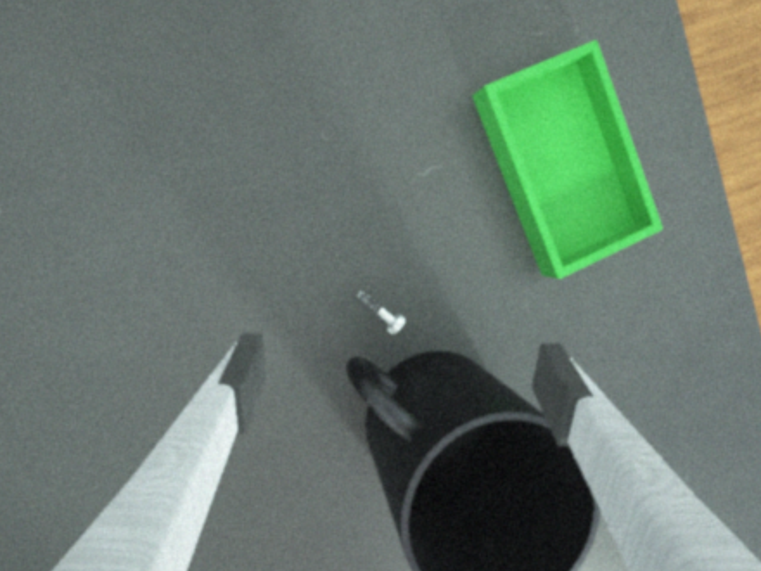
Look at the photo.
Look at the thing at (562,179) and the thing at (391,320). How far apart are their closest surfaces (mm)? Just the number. 93
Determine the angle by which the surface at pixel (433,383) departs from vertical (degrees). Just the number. 0
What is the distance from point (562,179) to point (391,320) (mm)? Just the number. 141
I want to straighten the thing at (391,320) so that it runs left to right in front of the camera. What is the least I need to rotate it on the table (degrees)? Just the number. 42
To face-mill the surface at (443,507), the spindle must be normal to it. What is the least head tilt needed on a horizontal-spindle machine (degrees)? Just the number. 0
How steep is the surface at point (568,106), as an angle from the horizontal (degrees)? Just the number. 0
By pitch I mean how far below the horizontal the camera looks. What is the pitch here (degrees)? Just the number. 78
